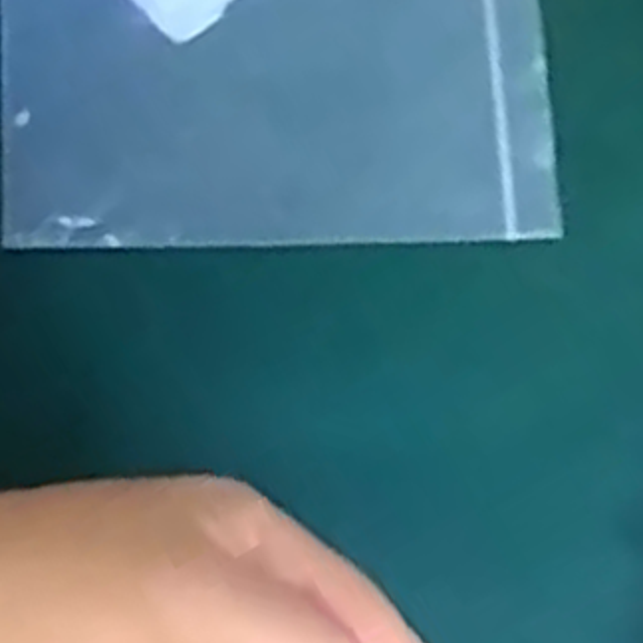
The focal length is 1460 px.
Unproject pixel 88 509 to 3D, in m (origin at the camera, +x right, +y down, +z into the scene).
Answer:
(-0.039, 0.032, 0.245)

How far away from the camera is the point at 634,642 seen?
1.012 ft

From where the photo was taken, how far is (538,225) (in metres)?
0.334

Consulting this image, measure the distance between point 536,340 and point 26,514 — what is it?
5.14 inches

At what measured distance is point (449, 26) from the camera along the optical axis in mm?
345

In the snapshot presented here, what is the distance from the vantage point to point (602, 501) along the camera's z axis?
316 millimetres

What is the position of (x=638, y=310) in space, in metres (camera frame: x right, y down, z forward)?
(0.070, -0.002, 0.331)

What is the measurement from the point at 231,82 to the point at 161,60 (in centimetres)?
1.7

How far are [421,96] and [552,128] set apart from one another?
0.102 feet

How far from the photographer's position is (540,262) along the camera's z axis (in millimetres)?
332

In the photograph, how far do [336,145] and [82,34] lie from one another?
0.208 feet

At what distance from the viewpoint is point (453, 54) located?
0.342 m

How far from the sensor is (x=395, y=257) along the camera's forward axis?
1.079ft

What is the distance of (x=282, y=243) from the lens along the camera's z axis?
0.327 metres

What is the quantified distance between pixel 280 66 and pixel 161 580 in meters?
0.147

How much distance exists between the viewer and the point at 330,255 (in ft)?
1.072

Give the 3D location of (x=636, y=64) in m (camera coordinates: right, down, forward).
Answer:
(0.074, -0.060, 0.350)

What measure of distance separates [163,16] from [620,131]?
0.109 metres
